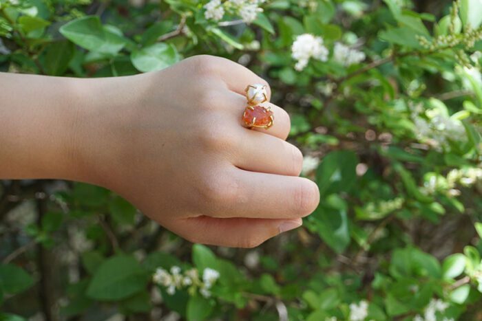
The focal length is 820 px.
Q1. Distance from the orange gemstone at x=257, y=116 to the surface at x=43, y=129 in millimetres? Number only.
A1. 115

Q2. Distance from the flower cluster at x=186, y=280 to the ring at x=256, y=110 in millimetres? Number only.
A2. 245

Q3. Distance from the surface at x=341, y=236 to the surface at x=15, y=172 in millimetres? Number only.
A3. 288

